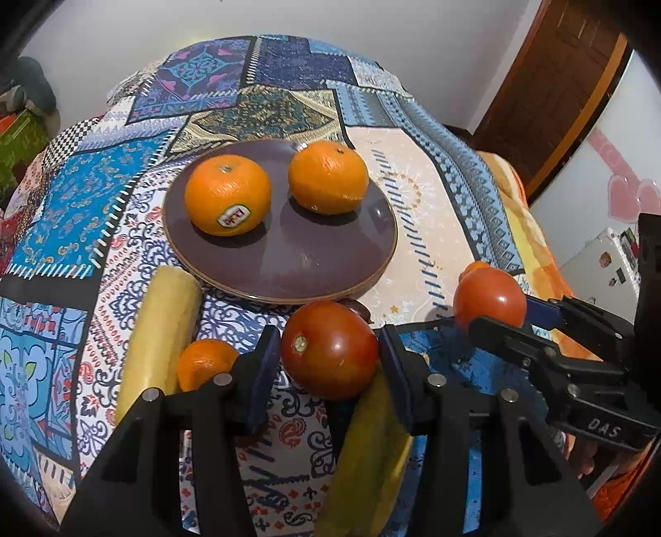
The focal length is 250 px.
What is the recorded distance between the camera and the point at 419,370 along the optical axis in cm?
8.2

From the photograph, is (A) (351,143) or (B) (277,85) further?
(B) (277,85)

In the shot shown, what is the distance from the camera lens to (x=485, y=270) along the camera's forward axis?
0.433 feet

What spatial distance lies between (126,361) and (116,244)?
0.112 meters

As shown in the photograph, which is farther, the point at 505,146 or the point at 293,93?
the point at 505,146

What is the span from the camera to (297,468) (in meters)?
0.100

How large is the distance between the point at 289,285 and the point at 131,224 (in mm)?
149

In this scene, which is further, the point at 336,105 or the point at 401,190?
the point at 336,105

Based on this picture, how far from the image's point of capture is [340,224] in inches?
8.44

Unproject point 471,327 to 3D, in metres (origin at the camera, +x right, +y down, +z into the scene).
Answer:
(0.075, 0.033, 0.119)

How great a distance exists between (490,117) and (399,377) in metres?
2.344

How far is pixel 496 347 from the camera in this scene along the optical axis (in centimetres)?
10.6

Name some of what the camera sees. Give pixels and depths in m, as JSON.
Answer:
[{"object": "patterned patchwork cloth", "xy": [417, 174], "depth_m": 0.270}, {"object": "small orange", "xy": [204, 364], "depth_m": 0.100}, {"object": "brown plate", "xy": [322, 264], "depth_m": 0.184}, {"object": "red tomato", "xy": [329, 349], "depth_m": 0.101}]

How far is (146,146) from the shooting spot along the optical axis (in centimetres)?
25.6

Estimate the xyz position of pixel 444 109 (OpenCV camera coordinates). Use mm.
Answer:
(896, -1240, 1587)

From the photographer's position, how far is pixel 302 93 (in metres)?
0.356

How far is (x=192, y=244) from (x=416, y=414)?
0.161 meters

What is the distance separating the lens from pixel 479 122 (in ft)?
5.475
